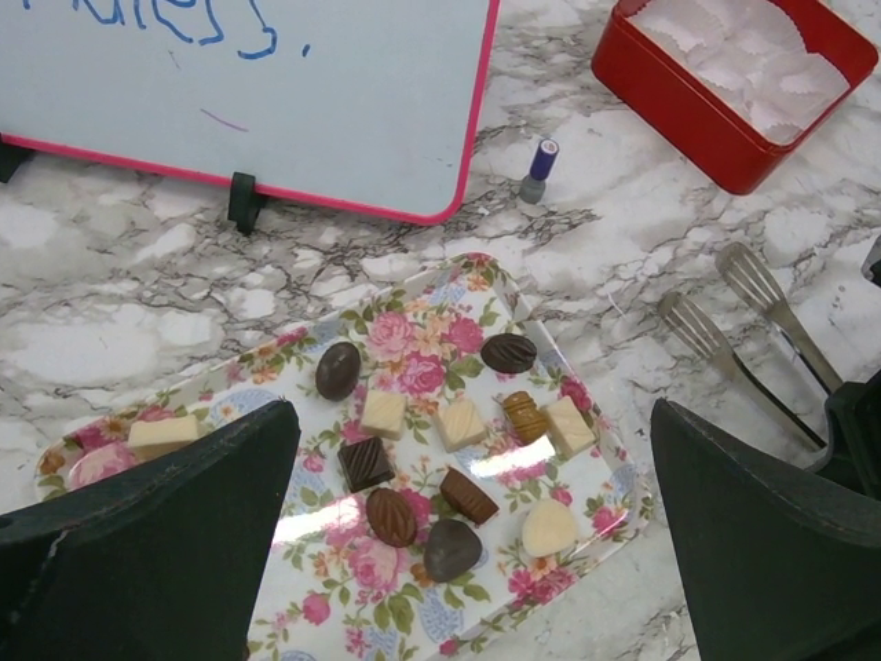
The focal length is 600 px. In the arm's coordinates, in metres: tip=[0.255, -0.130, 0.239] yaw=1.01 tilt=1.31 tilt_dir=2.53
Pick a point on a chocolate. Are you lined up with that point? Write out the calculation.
Chocolate: pixel (391, 515)
Where the gripper would land if lowered straight down: (419, 527)
Offset right in the image: about -0.016 m
Offset up in the image: about 0.005 m
Image right, in the arm's axes = (cos(yaw), sin(yaw)) = (cos(1.01), sin(1.01)) = (0.532, 0.847)
Image up, in the arm's axes = (-sin(yaw), cos(yaw)) = (-0.847, 0.532)
Move = offset right * image right + offset up * image up = -0.016 * (0.532, 0.847) + 0.005 * (-0.847, 0.532) = (-0.013, -0.011) m
Goal = tip + move = (0.255, -0.130) + (-0.013, -0.011) = (0.242, -0.141) m
Distance to move = sqrt((-0.013)^2 + (-0.011)^2) = 0.017 m
Lined up (within 0.02 m)? 0.017 < 0.02, so yes
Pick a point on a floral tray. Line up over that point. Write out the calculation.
Floral tray: pixel (318, 606)
Where the gripper would land if lowered straight down: (419, 527)
Offset right in the image: about -0.052 m
Offset up in the image: about -0.041 m
Image right, in the arm's axes = (cos(yaw), sin(yaw)) = (cos(1.01), sin(1.01)) = (0.532, 0.847)
Image up, in the arm's axes = (-sin(yaw), cos(yaw)) = (-0.847, 0.532)
Move = offset right * image right + offset up * image up = -0.052 * (0.532, 0.847) + (-0.041) * (-0.847, 0.532) = (0.007, -0.066) m
Goal = tip + move = (0.255, -0.130) + (0.007, -0.066) = (0.262, -0.196) m
Distance to move = sqrt(0.007^2 + (-0.066)^2) = 0.066 m
Lined up already (within 0.02 m)? 0.066 >= 0.02, so no
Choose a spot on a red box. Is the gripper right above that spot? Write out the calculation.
Red box: pixel (672, 112)
Where the gripper would land if lowered straight down: (419, 527)
Offset right in the image: about 0.187 m
Offset up in the image: about 0.324 m
Image right, in the arm's axes = (cos(yaw), sin(yaw)) = (cos(1.01), sin(1.01)) = (0.532, 0.847)
Image up, in the arm's axes = (-sin(yaw), cos(yaw)) = (-0.847, 0.532)
Move = offset right * image right + offset up * image up = 0.187 * (0.532, 0.847) + 0.324 * (-0.847, 0.532) = (-0.175, 0.331) m
Goal = tip + move = (0.255, -0.130) + (-0.175, 0.331) = (0.080, 0.201) m
Distance to move = sqrt((-0.175)^2 + 0.331^2) = 0.374 m
Lined up (within 0.02 m)? 0.374 >= 0.02, so no
